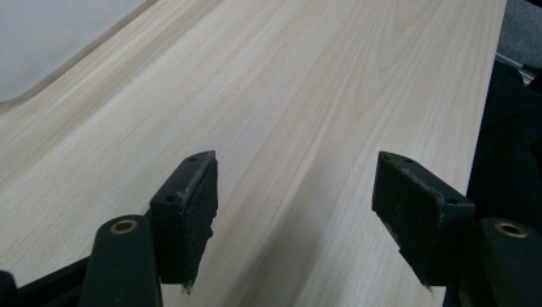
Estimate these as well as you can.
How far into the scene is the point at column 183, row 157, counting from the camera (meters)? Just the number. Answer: 0.139
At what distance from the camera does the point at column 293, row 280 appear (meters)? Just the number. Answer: 0.123
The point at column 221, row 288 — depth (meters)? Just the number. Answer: 0.118
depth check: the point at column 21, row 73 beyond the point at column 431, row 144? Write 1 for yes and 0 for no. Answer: 0
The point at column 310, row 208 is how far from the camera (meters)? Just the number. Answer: 0.137
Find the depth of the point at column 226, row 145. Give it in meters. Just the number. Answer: 0.145
